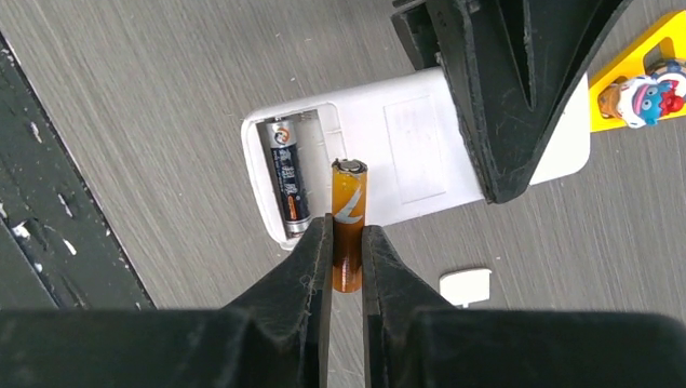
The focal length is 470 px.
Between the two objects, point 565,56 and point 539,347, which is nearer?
point 539,347

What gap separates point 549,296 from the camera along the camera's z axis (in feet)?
1.520

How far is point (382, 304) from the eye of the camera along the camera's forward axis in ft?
0.265

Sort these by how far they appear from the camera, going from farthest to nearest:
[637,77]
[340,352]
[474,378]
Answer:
[340,352], [637,77], [474,378]

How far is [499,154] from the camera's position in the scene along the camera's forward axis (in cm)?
16.5

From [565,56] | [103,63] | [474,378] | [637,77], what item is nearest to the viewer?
[474,378]

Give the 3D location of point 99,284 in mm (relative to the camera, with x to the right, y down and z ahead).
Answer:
(-191, 71, 374)

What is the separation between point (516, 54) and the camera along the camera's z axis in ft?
0.503

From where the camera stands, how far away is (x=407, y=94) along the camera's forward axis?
0.164m

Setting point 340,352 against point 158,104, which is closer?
point 158,104

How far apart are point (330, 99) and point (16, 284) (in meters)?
0.329

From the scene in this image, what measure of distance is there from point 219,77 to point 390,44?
13.6 cm

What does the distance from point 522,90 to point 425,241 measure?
272 mm

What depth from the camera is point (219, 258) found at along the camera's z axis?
1.275ft

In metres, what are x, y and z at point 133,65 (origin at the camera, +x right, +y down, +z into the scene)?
(-0.152, -0.093, 0.338)

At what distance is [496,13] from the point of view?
0.485 ft

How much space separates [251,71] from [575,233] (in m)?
0.339

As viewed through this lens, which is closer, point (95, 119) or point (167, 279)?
point (95, 119)

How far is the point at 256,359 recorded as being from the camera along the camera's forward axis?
0.147 feet

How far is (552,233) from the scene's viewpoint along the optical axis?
1.460 ft

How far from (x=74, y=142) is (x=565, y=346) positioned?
14.97 inches

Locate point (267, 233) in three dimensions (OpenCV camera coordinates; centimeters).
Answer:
(-6.2, 3.3, 39.1)

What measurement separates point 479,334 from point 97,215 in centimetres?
38.1
